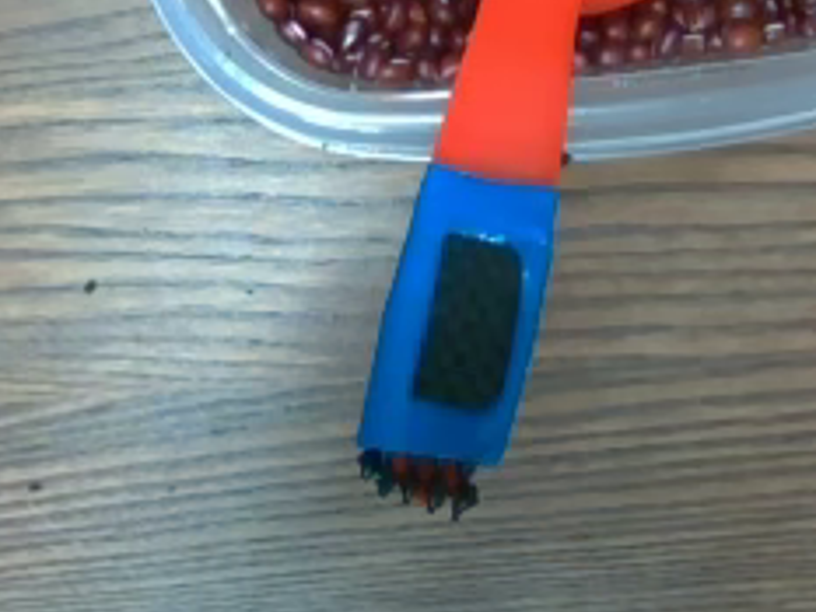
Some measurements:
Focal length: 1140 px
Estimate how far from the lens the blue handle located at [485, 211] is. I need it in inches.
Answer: 7.0 in
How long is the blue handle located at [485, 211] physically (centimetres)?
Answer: 4.3 cm
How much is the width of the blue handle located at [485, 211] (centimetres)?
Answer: 2.2 cm
